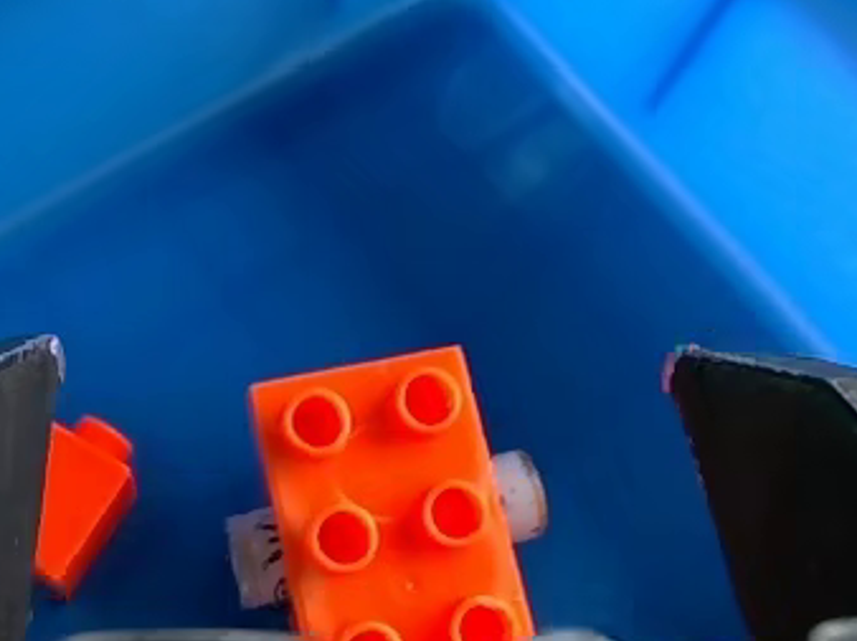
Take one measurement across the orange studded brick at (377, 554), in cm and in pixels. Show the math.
True span ≈ 3.1 cm
Endpoints: (285, 573), (509, 528)
Span in the image = sqrt((509 - 285)^2 + (573 - 528)^2) = 228 px
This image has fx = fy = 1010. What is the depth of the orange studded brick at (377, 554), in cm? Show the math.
Depth = focal length * true span / span in the image = 1010 * 3.1 / 228 = 13.7 cm
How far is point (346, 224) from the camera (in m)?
0.195
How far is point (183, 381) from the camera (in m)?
0.180
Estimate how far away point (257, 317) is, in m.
0.186
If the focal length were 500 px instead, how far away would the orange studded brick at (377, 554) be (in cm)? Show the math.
Depth = focal length * true span / span in the image = 500 * 3.1 / 228 = 6.8 cm
